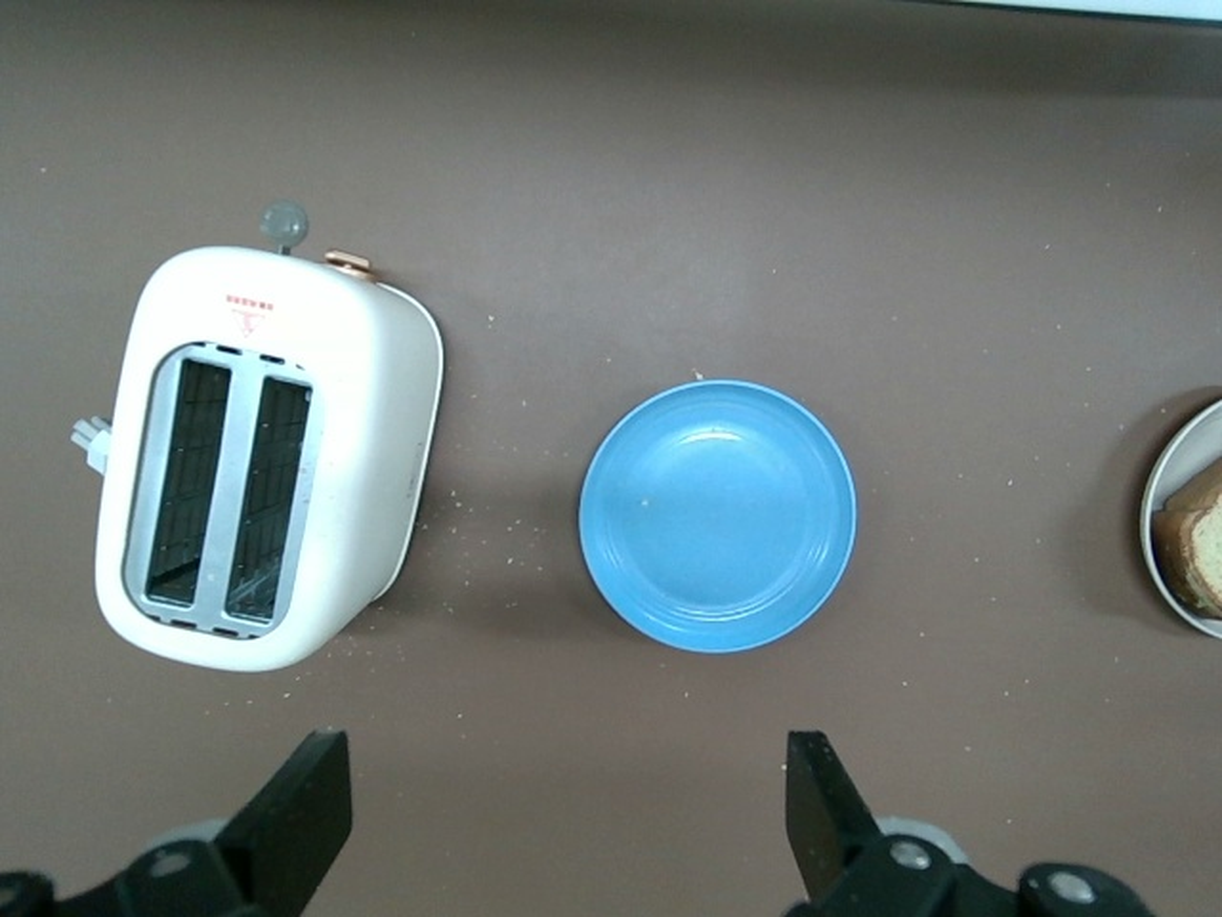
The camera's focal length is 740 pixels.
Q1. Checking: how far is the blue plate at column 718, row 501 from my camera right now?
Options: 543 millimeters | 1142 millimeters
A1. 543 millimeters

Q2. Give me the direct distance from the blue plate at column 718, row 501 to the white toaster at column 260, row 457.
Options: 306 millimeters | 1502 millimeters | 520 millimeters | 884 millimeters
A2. 306 millimeters

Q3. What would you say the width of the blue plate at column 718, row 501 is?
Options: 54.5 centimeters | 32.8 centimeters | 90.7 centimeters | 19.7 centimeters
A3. 19.7 centimeters

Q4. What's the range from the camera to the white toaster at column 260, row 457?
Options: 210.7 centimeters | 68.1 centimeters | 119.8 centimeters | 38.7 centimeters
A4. 38.7 centimeters

